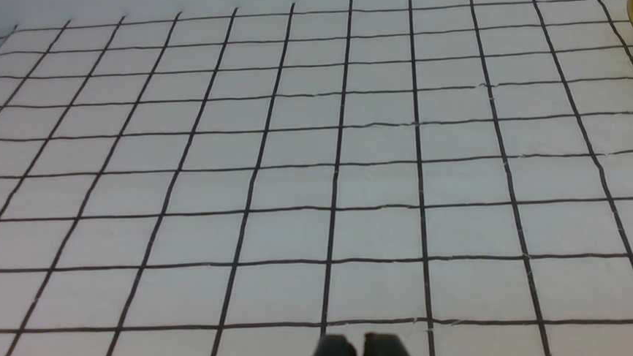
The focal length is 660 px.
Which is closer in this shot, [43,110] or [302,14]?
[43,110]

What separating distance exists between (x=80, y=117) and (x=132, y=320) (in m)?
0.204

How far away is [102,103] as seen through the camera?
0.493 metres

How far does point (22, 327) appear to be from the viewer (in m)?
0.333

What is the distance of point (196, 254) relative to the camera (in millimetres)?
360

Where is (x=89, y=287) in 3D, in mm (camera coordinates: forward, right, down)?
(349, -119, 58)

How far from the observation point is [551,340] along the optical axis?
292 mm

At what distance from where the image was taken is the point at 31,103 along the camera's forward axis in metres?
0.501

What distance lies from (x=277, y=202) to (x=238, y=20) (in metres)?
0.242

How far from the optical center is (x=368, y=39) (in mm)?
525

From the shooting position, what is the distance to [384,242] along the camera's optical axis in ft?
1.151

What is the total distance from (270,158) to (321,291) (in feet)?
0.386

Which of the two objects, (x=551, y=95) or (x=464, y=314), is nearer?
(x=464, y=314)

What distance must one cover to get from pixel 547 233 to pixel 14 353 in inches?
10.75

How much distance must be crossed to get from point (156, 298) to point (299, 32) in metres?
0.283

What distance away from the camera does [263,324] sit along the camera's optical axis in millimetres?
316

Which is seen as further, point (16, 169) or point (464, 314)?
point (16, 169)

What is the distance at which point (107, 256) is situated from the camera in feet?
1.202

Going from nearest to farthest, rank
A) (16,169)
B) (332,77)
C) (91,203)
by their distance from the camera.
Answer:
(91,203)
(16,169)
(332,77)

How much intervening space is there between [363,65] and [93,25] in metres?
0.251

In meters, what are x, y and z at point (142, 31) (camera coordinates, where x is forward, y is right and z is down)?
(0.576, -0.147, -0.124)

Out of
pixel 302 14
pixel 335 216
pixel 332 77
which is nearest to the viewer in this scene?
pixel 335 216

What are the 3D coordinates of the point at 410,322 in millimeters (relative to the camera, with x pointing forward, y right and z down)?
(308, 44, 69)
